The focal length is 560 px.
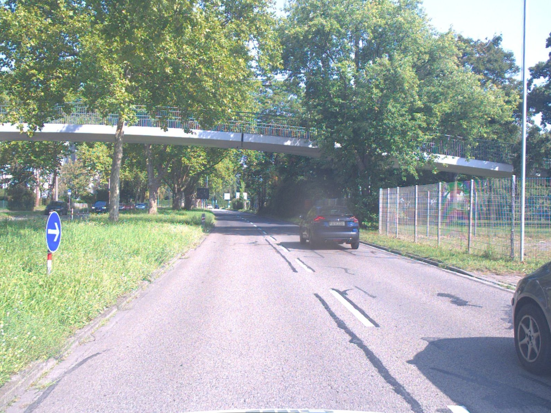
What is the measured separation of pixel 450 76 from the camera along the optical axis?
27541 millimetres

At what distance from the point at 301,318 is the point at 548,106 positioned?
31.7 meters

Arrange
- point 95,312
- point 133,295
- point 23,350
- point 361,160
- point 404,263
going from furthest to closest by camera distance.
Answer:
point 361,160 → point 404,263 → point 133,295 → point 95,312 → point 23,350

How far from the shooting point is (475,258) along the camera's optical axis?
1440cm

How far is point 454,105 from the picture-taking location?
89.5 ft

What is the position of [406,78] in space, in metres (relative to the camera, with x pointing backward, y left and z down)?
(-24.04, -5.65, -5.23)

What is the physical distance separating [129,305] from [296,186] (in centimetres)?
4697

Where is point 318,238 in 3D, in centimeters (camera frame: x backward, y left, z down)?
(-1924, -146, 106)

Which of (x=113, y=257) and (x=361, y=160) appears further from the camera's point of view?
(x=361, y=160)

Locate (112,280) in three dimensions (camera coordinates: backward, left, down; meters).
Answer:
(-8.92, 2.63, 1.14)

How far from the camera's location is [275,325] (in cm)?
721

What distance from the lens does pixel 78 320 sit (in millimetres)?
6482

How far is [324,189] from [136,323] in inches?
1957

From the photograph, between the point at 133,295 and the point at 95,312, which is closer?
the point at 95,312

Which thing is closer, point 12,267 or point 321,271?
point 12,267

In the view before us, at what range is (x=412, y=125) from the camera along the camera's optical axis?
26.0 m

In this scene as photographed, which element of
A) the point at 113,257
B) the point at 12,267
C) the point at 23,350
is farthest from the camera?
the point at 113,257

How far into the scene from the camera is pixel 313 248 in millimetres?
20576

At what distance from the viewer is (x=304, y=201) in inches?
2112

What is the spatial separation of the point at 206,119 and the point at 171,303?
20.6m

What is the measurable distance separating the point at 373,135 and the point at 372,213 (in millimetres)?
4074

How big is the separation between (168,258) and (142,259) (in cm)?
152

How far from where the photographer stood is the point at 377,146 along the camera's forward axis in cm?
2867
